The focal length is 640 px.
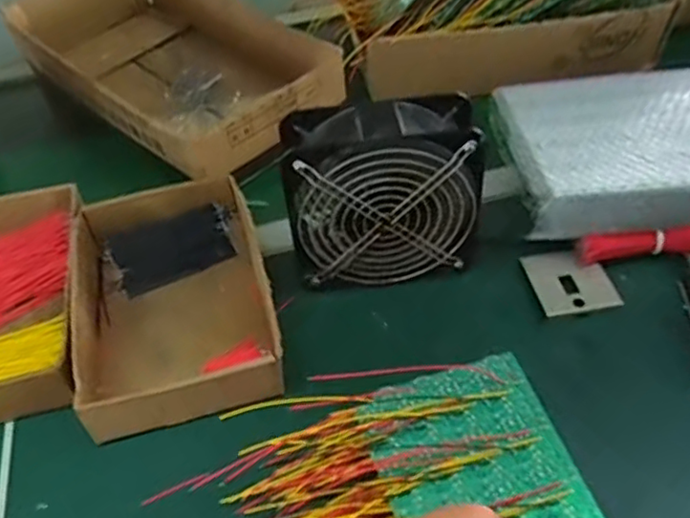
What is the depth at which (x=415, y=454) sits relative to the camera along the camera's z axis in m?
0.382

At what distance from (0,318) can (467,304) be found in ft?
1.315

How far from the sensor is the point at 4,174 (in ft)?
2.938

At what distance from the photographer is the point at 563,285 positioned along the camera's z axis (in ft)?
1.759

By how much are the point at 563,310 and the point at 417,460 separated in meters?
0.209

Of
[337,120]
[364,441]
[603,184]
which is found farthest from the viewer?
[603,184]

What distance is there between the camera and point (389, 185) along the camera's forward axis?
0.477 m

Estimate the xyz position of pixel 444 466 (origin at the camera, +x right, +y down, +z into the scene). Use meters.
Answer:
(0.059, 0.122, 0.376)

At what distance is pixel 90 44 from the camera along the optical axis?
89.4 cm

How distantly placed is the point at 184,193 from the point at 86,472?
26.8 centimetres

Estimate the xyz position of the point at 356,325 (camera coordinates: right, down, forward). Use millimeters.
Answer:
(10, 55, 531)

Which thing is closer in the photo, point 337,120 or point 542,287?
point 337,120

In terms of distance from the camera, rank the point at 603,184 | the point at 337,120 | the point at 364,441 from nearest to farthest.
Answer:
the point at 364,441 < the point at 337,120 < the point at 603,184

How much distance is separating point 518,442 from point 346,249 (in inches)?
8.19

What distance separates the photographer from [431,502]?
1.197 feet

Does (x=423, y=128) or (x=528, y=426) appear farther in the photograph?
(x=423, y=128)

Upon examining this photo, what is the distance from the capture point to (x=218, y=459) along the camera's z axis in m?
0.459

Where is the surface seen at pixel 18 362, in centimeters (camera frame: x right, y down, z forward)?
(-25.3, 8.0, 49.5)

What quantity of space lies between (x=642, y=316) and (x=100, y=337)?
0.439 m

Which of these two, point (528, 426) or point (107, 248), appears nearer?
point (528, 426)

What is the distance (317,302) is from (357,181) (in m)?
0.126

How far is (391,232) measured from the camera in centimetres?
51.0

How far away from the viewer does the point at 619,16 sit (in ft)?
2.517
